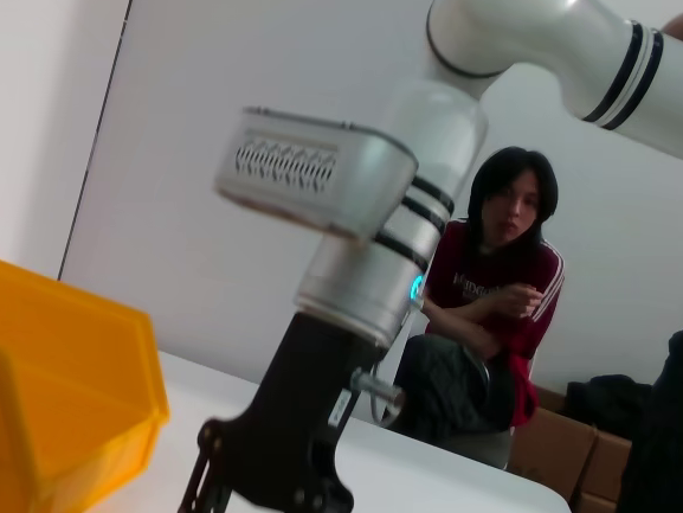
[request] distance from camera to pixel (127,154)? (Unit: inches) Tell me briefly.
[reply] The distance from the camera to pixel (127,154) is 31.8 inches.
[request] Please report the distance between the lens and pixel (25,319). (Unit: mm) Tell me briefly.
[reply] In this image, the depth of pixel (25,319) is roughly 483 millimetres.
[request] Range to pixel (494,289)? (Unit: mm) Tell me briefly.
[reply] Pixel (494,289) sits 1913 millimetres from the camera.
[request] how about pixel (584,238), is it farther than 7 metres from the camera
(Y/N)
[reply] N.
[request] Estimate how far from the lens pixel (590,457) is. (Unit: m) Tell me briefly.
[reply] In camera coordinates, pixel (590,457) has a depth of 2.500 metres.
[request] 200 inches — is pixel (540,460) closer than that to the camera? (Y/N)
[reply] Y.
